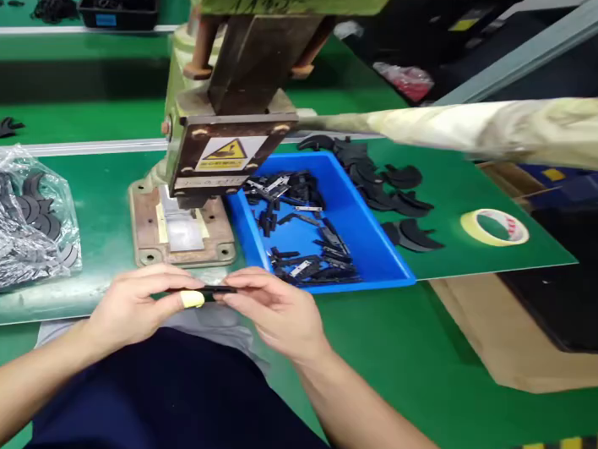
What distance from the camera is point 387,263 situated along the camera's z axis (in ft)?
1.69

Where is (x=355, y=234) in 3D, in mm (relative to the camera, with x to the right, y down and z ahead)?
(80, 20, 545)

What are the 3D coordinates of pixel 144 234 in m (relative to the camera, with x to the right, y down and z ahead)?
(-0.219, 0.028, 0.370)

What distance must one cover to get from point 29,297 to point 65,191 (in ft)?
0.80

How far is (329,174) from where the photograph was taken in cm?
55.9

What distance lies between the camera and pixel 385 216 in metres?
0.64

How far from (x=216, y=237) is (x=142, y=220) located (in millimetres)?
126

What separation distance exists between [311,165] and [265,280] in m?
0.36

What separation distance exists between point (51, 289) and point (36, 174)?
27.9 centimetres

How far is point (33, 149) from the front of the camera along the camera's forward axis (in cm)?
30.0

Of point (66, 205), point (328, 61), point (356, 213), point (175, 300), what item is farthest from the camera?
point (328, 61)

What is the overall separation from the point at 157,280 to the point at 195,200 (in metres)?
0.14

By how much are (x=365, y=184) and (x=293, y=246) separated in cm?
24.4

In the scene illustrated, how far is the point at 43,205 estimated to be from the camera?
0.33 m

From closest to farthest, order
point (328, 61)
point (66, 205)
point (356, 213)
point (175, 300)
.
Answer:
point (175, 300), point (66, 205), point (356, 213), point (328, 61)

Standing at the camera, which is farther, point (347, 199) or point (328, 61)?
point (328, 61)

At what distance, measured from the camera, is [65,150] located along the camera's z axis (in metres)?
0.34

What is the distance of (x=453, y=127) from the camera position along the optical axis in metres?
0.17

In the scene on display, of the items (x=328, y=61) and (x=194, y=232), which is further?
(x=328, y=61)

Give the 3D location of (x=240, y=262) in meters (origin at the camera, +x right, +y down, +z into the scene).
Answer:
(-0.090, 0.089, 0.475)

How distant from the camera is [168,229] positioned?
37.6cm

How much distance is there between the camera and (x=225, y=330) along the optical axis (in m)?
0.54

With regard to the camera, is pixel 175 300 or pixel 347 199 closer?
pixel 175 300
